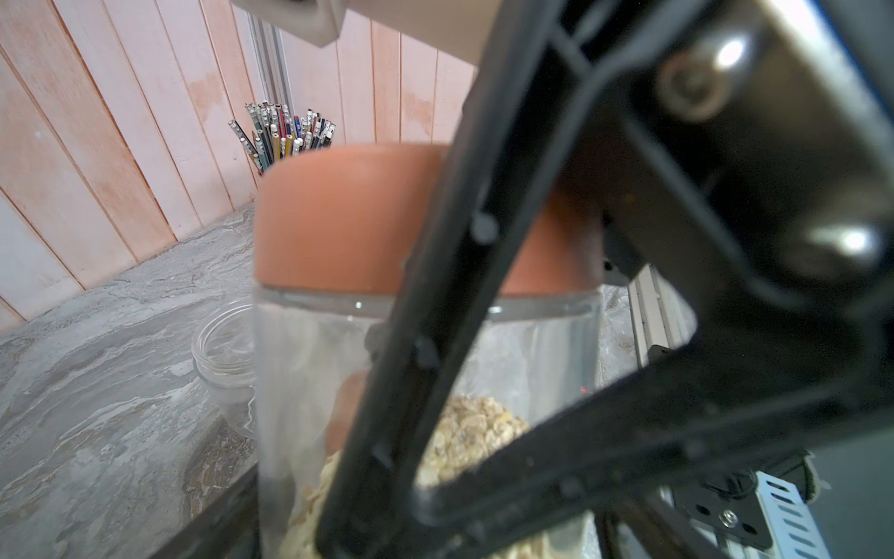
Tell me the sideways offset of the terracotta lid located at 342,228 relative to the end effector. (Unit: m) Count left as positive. 0.016
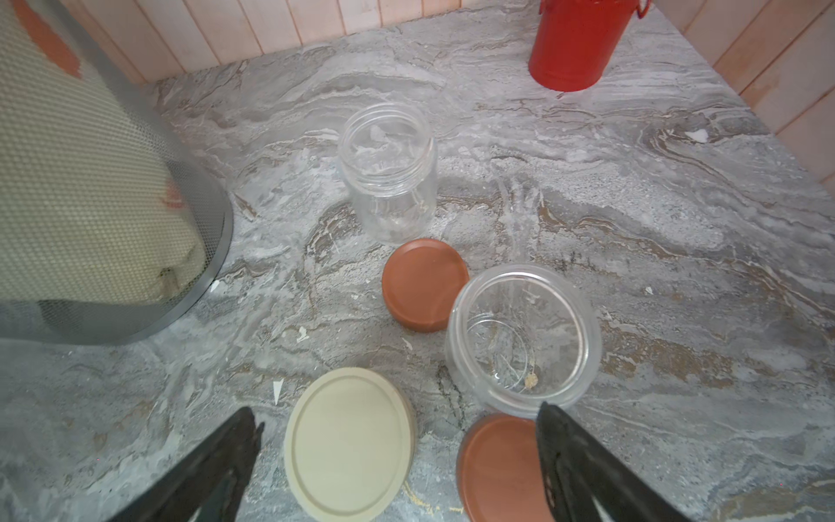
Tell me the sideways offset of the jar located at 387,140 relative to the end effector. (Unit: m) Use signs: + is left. 0.014
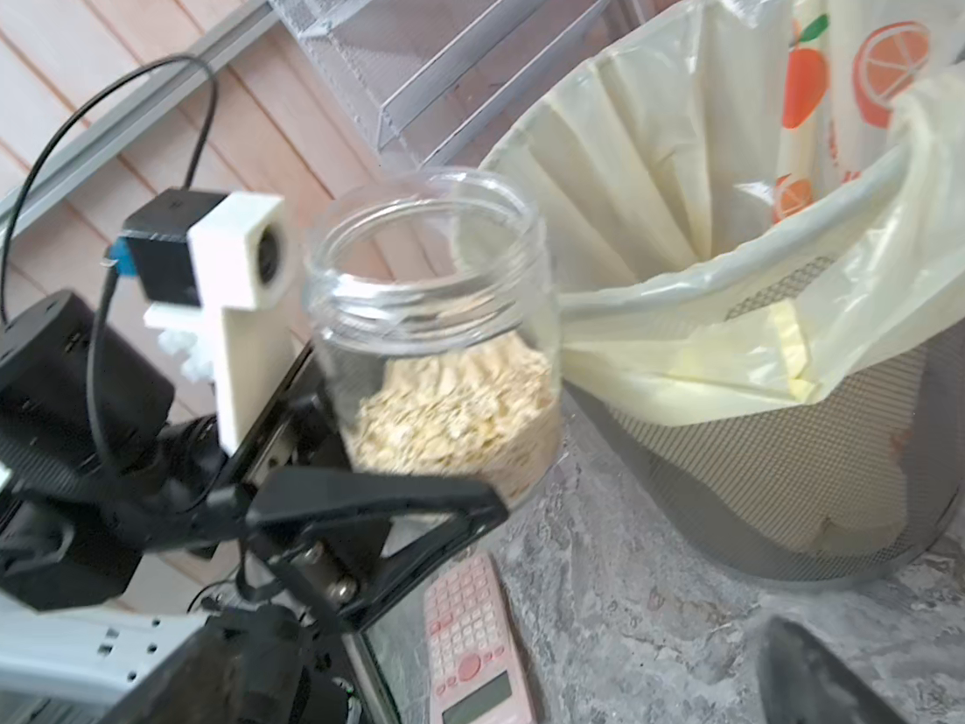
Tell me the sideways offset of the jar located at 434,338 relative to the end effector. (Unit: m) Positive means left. 0.022
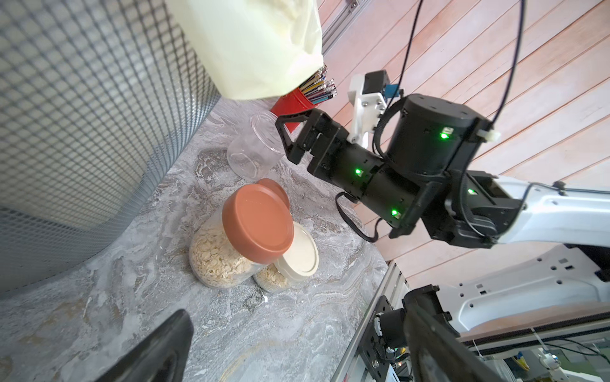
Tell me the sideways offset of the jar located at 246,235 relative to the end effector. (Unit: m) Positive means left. 0.049
